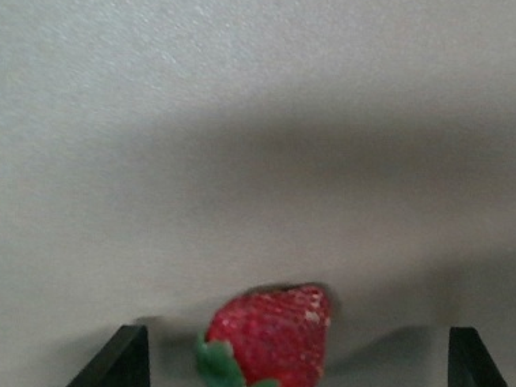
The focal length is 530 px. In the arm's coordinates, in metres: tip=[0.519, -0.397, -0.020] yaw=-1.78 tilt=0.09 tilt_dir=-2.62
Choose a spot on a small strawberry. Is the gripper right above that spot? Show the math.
Small strawberry: at (260, 352)
Going straight down, the gripper lands at: (299, 340)
Error right in the picture ≈ -0.009 m
Error up in the picture ≈ 0.013 m (measured parallel to the ground, though from here the point appears below the landing spot)
Picture right, in the arm's axes = (cos(yaw), sin(yaw)) = (cos(-1.78), sin(-1.78)) = (-0.208, -0.978)
Picture up, in the arm's axes = (-sin(yaw), cos(yaw)) = (0.978, -0.208)
Move = error right * picture right + error up * picture up = -0.009 * (-0.208, -0.978) + 0.013 * (0.978, -0.208) = (0.015, 0.006) m
Goal = tip + move = (0.519, -0.397) + (0.015, 0.006) = (0.534, -0.391) m
Length of the move = sqrt(0.015^2 + 0.006^2) = 0.016 m
Lined up (within 0.02 m)? 0.016 < 0.02, so yes
